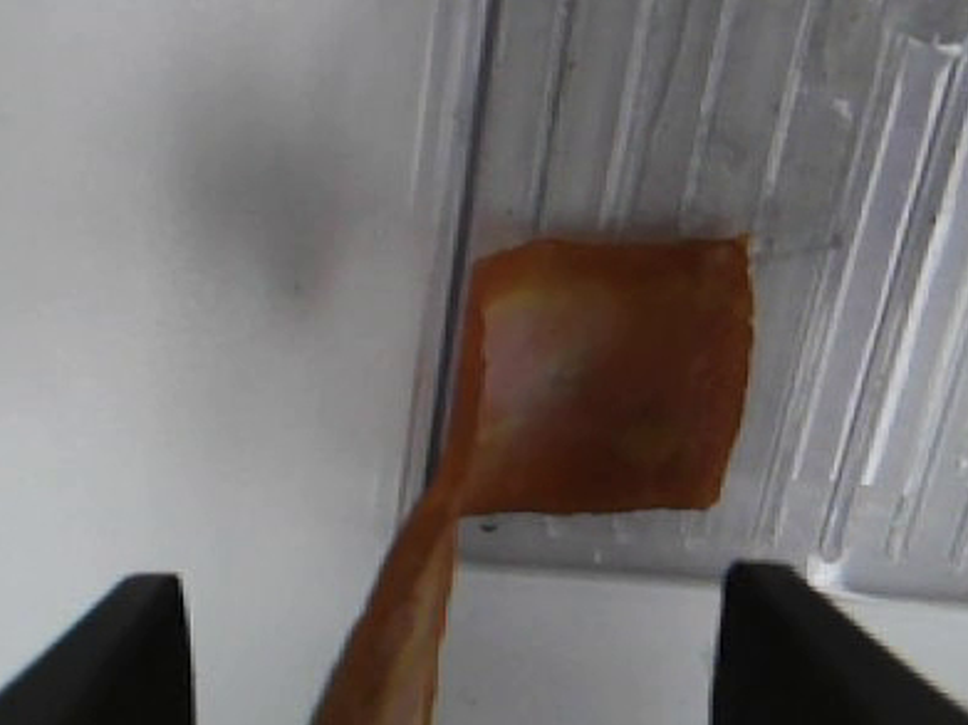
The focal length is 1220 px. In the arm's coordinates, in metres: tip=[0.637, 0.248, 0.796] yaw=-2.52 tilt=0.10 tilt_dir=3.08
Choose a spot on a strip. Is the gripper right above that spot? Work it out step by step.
Strip: pixel (602, 377)
Where the gripper would land: (409, 364)
Gap right in the image ≈ 0.027 m
Gap up in the image ≈ 0.000 m
Image right, in the arm's axes = (cos(yaw), sin(yaw)) = (cos(-2.52), sin(-2.52)) = (-0.813, -0.582)
Image up, in the arm's axes = (-sin(yaw), cos(yaw)) = (0.582, -0.813)
Move = gap right * image right + gap up * image up = 0.027 * (-0.813, -0.582) + 0.000 * (0.582, -0.813) = (-0.022, -0.016) m
New position = tip + move = (0.637, 0.248) + (-0.022, -0.016) = (0.615, 0.232) m
Distance to move = sqrt((-0.022)^2 + (-0.016)^2) = 0.027 m
Lined up (within 0.02 m)? 0.027 >= 0.02, so no
